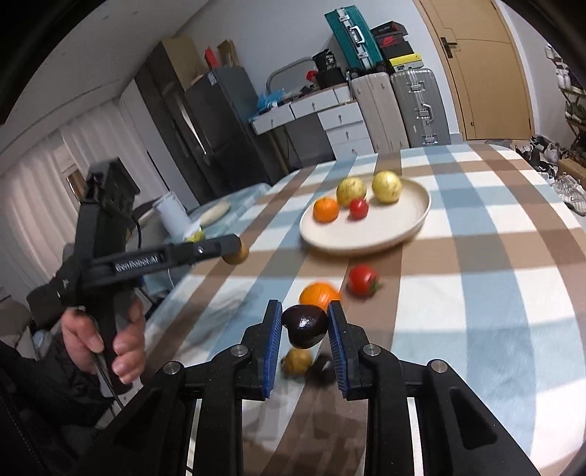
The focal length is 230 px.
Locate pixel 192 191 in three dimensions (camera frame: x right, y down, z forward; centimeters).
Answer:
(-167.6, -93.8, 302.0)

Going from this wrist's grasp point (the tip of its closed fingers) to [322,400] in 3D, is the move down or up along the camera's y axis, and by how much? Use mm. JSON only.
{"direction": "down", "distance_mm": 84}

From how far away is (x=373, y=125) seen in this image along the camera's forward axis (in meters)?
1.579

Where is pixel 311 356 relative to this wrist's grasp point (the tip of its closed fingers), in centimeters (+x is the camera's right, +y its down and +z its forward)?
(0.7, 5.9, 6.2)

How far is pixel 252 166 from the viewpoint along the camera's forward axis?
7.467 ft

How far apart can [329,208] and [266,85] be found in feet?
8.218

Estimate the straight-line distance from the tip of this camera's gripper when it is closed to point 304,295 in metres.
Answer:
0.083

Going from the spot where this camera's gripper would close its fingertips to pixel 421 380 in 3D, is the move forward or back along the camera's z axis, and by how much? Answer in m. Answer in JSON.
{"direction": "back", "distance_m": 0.066}

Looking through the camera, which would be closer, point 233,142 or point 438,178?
point 438,178

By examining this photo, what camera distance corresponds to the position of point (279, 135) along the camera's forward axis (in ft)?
7.707

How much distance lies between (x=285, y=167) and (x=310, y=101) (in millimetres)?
930

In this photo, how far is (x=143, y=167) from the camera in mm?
2705

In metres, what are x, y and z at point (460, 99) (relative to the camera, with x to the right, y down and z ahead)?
(1.628, -1.583, 1.449)

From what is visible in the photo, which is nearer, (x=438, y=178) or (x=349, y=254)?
(x=349, y=254)

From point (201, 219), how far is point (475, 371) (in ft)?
3.703

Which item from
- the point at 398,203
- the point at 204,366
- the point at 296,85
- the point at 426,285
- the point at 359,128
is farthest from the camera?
the point at 296,85

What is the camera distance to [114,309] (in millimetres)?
144

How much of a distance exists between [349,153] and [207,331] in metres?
1.953

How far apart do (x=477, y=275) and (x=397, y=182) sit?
18.9 centimetres

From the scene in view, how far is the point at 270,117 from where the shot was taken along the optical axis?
1811 mm

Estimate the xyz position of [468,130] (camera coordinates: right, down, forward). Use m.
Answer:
(1.779, -1.314, 1.643)

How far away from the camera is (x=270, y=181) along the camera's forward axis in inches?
92.40

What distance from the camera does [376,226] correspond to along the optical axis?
30.7cm

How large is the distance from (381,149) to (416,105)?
522mm

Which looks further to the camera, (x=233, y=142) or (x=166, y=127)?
(x=166, y=127)

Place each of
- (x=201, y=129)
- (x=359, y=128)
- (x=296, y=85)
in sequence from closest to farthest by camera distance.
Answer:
(x=359, y=128)
(x=296, y=85)
(x=201, y=129)

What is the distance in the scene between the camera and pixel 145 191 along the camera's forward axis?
2.810 metres
